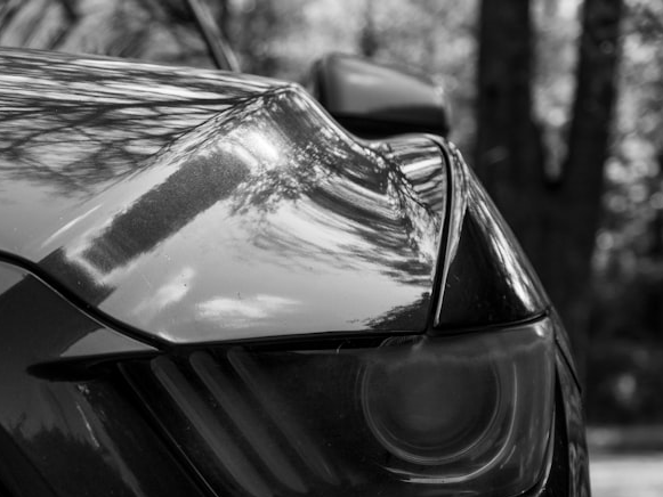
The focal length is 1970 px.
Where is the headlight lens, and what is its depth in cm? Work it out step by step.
Position in the image: (362, 424)
Edge pixels: (163, 428), (550, 417)
Size in the image = sqrt((550 - 163)^2 + (428 - 417)^2) = 387 px
Actual size ≈ 38.9 cm
Distance from the camera = focal length * actual size / size in the image = 1970 * 38.9 / 387 = 198.0 cm
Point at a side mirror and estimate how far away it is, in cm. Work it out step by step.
Position in the image: (378, 97)
Edge pixels: (312, 78), (447, 120)
Size in the image = sqrt((447 - 312)^2 + (120 - 78)^2) = 141 px
Actual size ≈ 22.6 cm
Distance from the camera = focal length * actual size / size in the image = 1970 * 22.6 / 141 = 315.8 cm
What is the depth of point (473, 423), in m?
2.009
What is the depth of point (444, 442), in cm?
199.8
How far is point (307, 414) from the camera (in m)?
1.968
